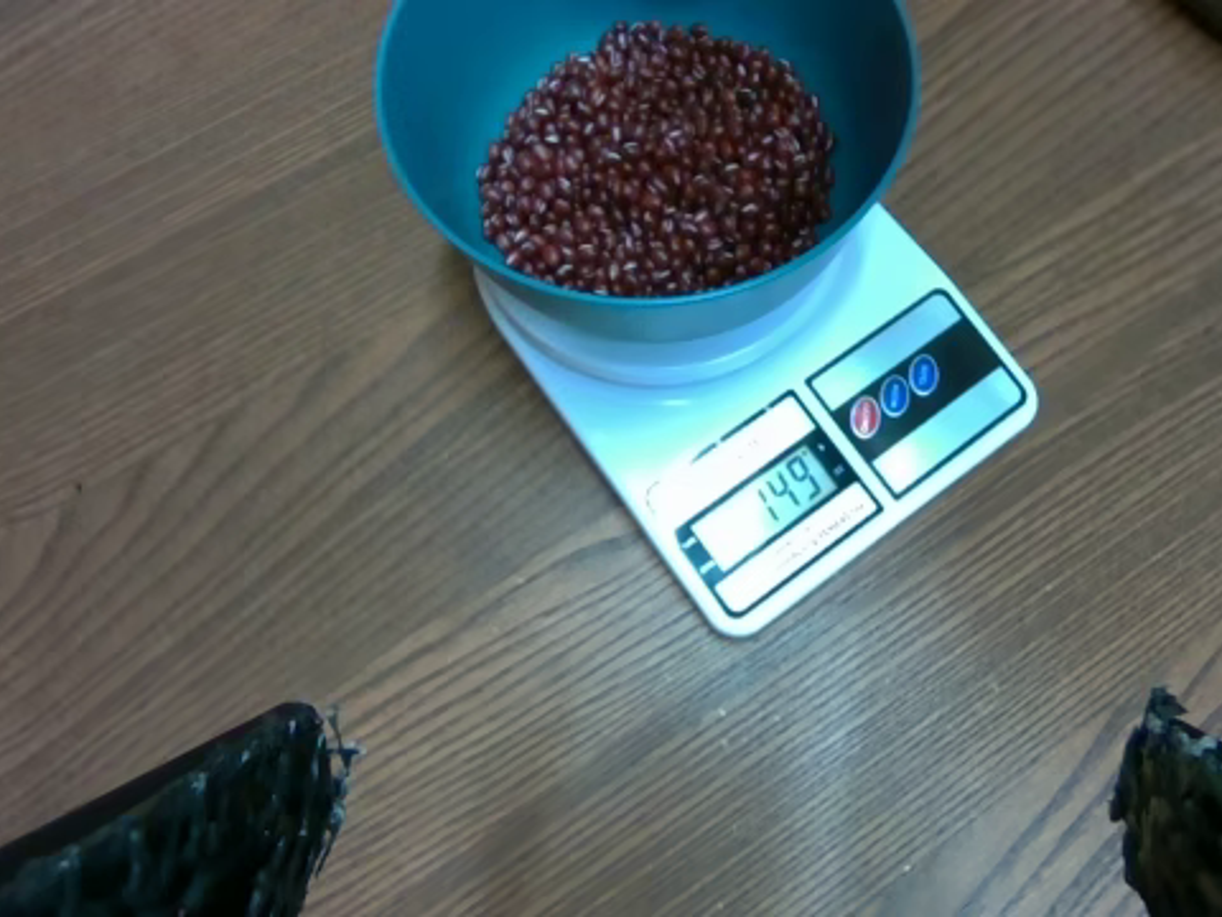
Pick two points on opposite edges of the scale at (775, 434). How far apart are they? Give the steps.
True span ≈ 15.1 cm
Edge pixels: (599, 467), (912, 239)
Span in the image = √((912 - 599)² + (467 - 239)²) = 387 px
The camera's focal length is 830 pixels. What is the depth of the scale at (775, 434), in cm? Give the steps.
Distance from the camera = focal length × true span / span in the image = 830 × 15.1 / 387 = 32.4 cm
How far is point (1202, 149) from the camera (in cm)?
37.0
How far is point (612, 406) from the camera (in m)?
0.304
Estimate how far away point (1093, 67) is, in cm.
38.4
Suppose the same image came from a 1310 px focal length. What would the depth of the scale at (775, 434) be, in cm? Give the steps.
Distance from the camera = focal length × true span / span in the image = 1310 × 15.1 / 387 = 51.1 cm
